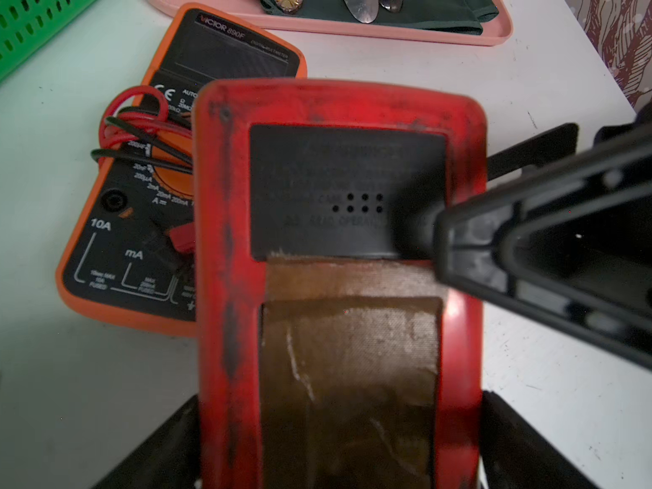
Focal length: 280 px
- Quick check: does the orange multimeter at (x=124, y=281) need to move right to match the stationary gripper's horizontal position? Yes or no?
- yes
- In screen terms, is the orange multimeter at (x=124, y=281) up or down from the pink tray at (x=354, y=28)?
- down
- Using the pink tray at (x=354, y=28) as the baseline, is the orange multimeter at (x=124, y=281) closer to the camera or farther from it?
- closer
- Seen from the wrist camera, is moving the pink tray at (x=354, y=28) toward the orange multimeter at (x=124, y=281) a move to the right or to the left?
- left
